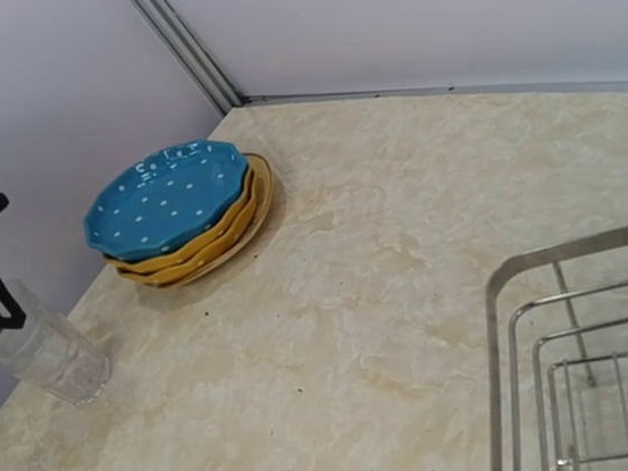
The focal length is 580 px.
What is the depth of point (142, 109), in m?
0.824
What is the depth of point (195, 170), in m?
0.668
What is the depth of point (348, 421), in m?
0.417
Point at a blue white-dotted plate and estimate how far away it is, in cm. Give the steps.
Location: (175, 193)
Opposite edges: (91, 247), (240, 153)
Size in the image = √((240 - 91)² + (247 - 153)²) = 176 px
Physical size ≈ 19.5 cm
Distance = focal length · physical size / size in the image = 580 · 19.5 / 176 = 64.3 cm
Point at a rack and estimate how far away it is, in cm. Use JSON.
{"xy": [594, 428], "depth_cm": 31.8}
